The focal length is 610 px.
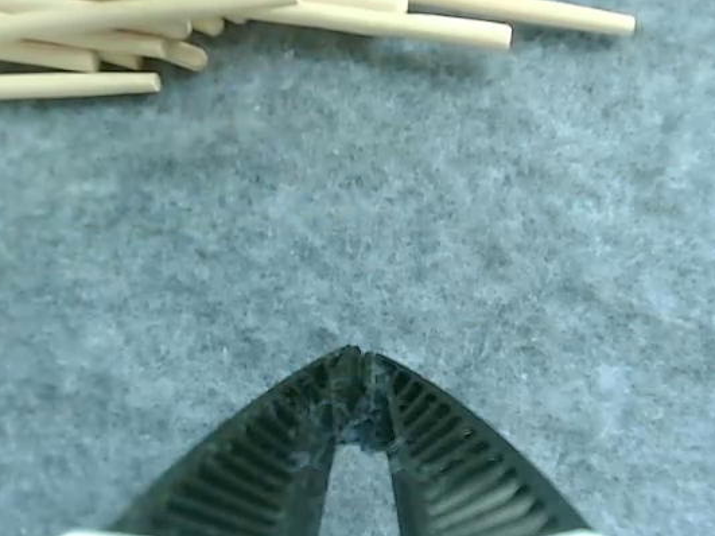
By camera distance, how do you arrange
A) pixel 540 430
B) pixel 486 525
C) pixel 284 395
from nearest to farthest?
1. pixel 486 525
2. pixel 284 395
3. pixel 540 430

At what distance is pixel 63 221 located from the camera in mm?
150

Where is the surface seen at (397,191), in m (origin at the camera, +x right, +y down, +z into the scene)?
(0.010, -0.018, 0.143)

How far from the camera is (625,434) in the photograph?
132mm

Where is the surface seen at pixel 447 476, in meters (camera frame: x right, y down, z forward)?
(0.013, 0.031, 0.090)

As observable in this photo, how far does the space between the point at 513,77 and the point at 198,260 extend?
0.087 metres

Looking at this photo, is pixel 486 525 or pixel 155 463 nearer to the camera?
pixel 486 525

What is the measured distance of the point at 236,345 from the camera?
0.465ft

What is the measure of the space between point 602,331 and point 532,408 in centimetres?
2.3

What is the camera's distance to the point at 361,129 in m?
0.146

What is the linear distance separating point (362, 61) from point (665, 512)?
124mm

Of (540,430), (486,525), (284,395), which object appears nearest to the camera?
(486,525)

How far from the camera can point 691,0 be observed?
142 mm

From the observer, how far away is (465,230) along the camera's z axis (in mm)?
140

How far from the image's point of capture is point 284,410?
104 millimetres

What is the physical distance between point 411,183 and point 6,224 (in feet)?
0.318

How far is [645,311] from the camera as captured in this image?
0.439 ft

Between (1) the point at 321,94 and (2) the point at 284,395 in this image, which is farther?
(1) the point at 321,94

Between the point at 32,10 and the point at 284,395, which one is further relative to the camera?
the point at 32,10

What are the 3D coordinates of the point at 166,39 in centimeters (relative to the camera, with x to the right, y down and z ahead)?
(-4.5, -5.5, 14.7)

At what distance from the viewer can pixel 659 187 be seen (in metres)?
0.137

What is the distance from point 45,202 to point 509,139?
11.2cm

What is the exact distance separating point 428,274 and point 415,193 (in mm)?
20
